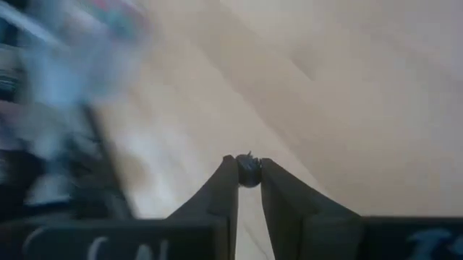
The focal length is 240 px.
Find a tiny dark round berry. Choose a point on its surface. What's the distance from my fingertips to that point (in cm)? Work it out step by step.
Where the fingertips would meet: at (253, 169), depth ~ 10.9 cm
Tiny dark round berry: at (248, 173), depth ~ 10.4 cm
Ahead = object depth - fingertip depth = 10.4 - 10.9 = -0.5 cm
Right of the fingertips ~ -0.3 cm
Down from the fingertips ~ 0.1 cm
Distance = sqrt(ahead**2 + right**2 + down**2) = sqrt((-0.5)**2 + (-0.3)**2 + 0.1**2) = 0.6 cm
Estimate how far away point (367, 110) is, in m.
0.145
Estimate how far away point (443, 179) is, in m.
0.118
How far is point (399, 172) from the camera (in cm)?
13.0
